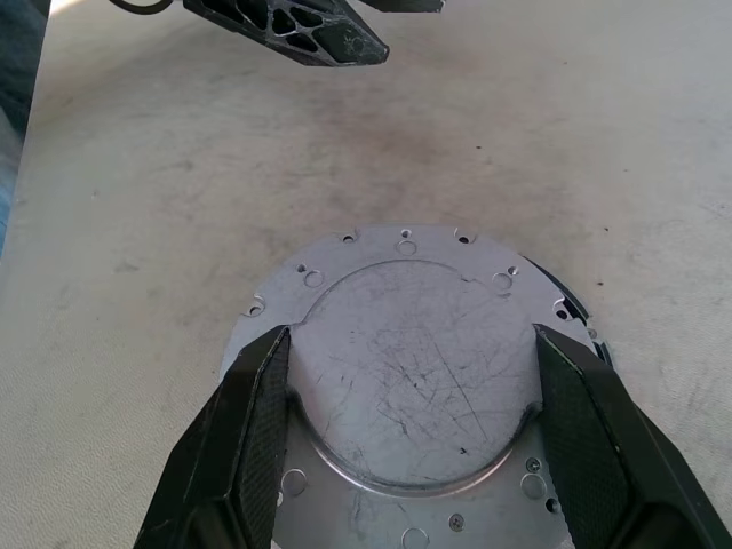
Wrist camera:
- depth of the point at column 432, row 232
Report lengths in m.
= 0.12
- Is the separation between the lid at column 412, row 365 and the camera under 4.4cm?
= No.
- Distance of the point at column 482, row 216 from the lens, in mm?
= 154
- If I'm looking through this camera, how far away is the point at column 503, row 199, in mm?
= 159
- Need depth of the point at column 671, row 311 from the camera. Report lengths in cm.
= 13
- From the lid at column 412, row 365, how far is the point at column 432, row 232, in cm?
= 4
